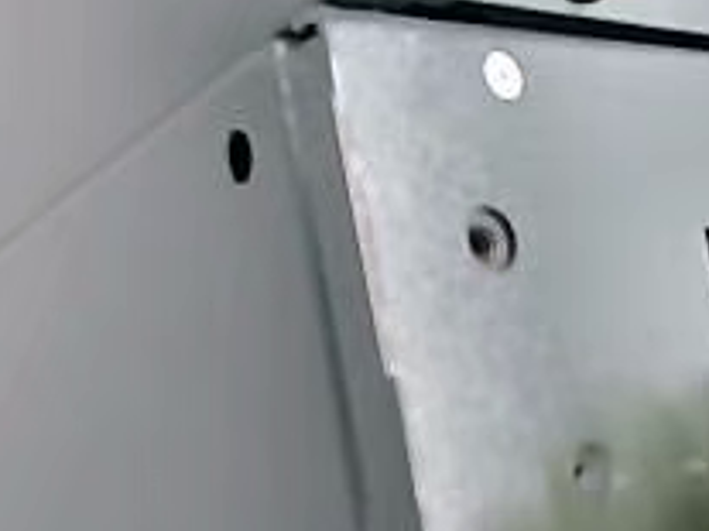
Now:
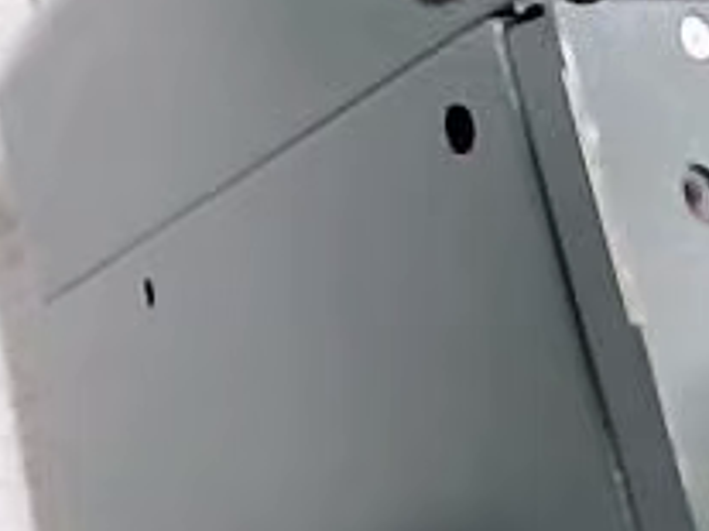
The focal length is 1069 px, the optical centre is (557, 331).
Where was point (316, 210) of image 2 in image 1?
[113, 244]
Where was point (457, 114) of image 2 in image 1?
[238, 141]
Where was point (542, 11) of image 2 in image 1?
[316, 32]
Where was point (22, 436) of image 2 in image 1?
out of view
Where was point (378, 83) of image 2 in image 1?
[173, 109]
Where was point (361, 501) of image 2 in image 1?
out of view
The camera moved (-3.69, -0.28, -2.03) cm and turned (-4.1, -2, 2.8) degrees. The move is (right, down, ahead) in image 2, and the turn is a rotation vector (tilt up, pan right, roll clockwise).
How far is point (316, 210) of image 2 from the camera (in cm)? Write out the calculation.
In image 1: (113, 244)
Lens distortion: small
Without the rotation = (113, 244) rotated by (4.1, 2, -2.8) degrees = (147, 189)
Parallax in x = 147 - 316 = -169 px
Pixels from centre = 147 - 557 = -410 px
Depth = (focal length * move right - pixels from centre * move ahead) / parallax = (1069 * (-3.69) - (-410) * (-2.03)) / (-169) = (-3944.61 - 832.3) / (-169) = -4776.91 / (-169) = 28.3 cm
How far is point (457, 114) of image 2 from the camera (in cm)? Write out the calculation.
In image 1: (238, 141)
Lens distortion: small
Without the rotation = (238, 141) rotated by (4.1, 2, -2.8) degrees = (263, 78)
Parallax in x = 263 - 457 = -194 px
Pixels from centre = 263 - 557 = -294 px
Depth = (focal length * move right - pixels from centre * move ahead) / parallax = (1069 * (-3.69) - (-294) * (-2.03)) / (-194) = (-3944.61 - 596.82) / (-194) = -4541.43 / (-194) = 23.4 cm
